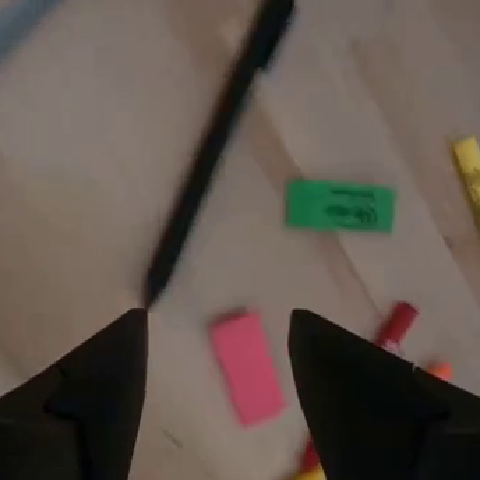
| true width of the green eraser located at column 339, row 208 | 2.0 cm. |
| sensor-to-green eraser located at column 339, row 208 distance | 18.9 cm. |
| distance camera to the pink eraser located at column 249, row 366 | 18.6 cm. |
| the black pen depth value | 17.3 cm. |
